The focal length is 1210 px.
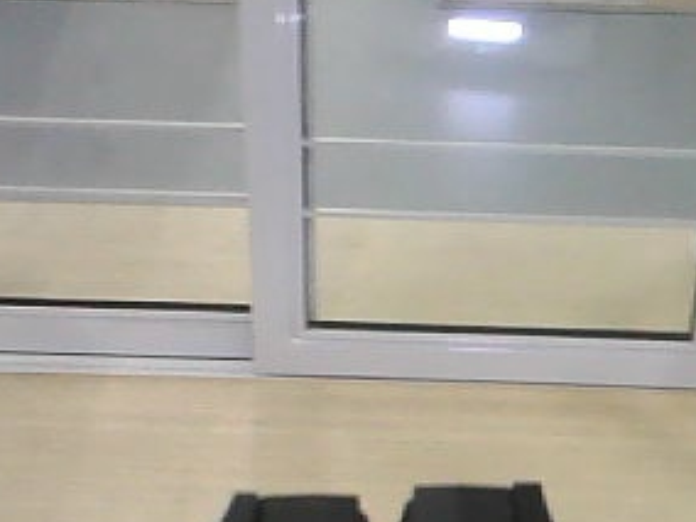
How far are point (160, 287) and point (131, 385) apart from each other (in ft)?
0.499

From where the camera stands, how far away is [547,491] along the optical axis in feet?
5.014

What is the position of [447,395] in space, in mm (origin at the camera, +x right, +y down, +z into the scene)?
(149, 199, 1772)

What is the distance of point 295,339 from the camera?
178.6cm

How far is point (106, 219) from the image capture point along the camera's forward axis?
1775 millimetres

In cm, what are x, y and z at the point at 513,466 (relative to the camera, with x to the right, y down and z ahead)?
(22.4, 27.6, 160.5)

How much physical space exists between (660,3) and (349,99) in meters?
0.428

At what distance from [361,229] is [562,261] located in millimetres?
296

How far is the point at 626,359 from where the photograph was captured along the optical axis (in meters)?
1.781

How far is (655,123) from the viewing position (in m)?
1.637

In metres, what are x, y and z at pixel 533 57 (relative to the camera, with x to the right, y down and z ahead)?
(0.249, -0.272, 1.603)

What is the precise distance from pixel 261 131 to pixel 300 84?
86 mm

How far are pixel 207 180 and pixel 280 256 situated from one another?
0.152 metres

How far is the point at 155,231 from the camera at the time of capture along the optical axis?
177.8 cm

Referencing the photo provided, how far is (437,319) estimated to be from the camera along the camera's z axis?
5.884 feet

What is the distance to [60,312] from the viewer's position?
182.5 centimetres

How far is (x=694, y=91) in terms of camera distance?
1.615 m

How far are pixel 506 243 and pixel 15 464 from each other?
741 mm
